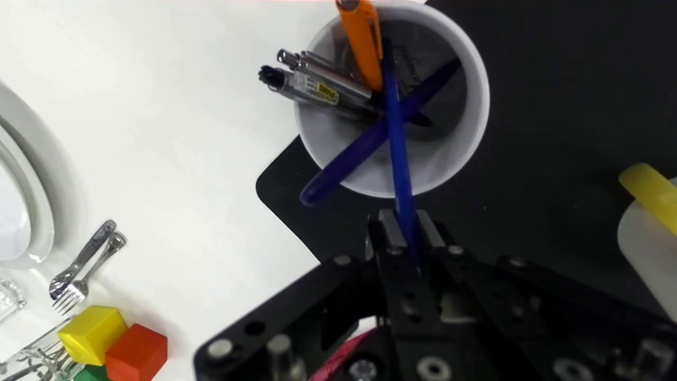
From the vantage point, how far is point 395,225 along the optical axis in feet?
0.493

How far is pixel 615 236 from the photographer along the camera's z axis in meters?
0.270

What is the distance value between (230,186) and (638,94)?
310mm

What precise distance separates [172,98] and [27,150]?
0.206m

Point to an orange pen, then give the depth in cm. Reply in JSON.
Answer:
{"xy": [362, 44], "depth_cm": 15.8}

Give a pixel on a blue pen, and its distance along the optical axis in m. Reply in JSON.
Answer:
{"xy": [398, 143], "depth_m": 0.181}

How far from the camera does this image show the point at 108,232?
1.396 feet

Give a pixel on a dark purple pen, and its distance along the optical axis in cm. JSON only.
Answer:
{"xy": [344, 161], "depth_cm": 18.6}

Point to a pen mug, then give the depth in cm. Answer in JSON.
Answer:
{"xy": [478, 100], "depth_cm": 16.2}

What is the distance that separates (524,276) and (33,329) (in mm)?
709

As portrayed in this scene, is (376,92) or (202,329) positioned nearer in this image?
(376,92)

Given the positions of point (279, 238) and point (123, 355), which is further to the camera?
point (123, 355)

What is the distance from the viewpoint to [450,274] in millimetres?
117

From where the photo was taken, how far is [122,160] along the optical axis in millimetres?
378

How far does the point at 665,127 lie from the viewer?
0.770 feet

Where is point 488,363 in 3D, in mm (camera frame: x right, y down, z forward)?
(33, 38, 84)

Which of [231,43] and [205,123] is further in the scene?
[205,123]

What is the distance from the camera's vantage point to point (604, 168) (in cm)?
25.4

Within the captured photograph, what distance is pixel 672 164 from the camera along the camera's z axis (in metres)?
0.241

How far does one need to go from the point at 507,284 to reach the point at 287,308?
0.195 ft

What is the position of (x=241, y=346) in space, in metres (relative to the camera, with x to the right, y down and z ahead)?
(-0.022, 0.034, 0.085)
